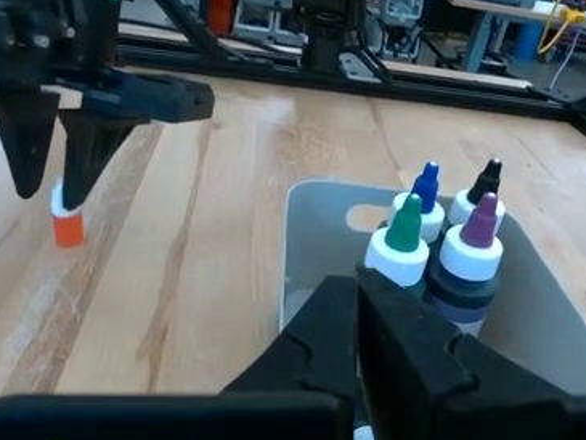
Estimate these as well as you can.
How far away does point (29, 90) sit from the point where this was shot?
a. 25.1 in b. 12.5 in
b. 12.5 in
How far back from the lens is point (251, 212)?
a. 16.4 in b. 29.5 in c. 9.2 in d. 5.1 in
a. 16.4 in
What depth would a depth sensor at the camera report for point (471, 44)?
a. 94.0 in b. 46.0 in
a. 94.0 in
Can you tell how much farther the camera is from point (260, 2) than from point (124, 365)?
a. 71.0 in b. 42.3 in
a. 71.0 in
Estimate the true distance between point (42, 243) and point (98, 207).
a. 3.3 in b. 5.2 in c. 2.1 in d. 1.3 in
c. 2.1 in
